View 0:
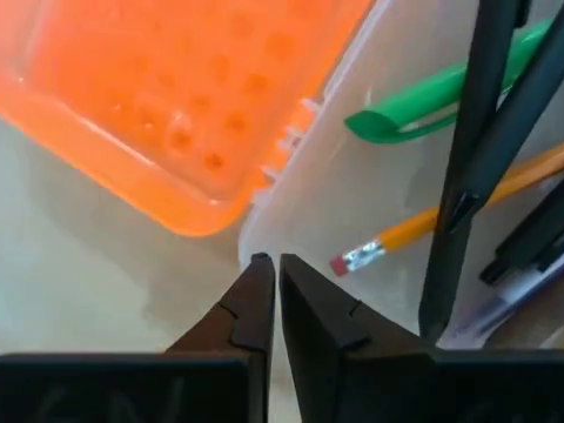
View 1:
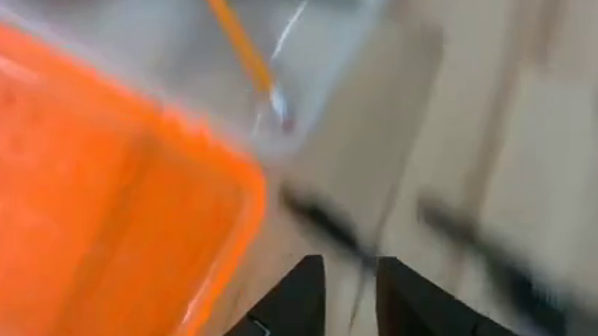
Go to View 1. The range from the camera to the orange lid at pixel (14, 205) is 249 mm.
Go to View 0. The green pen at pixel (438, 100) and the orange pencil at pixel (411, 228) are 45 mm apart.
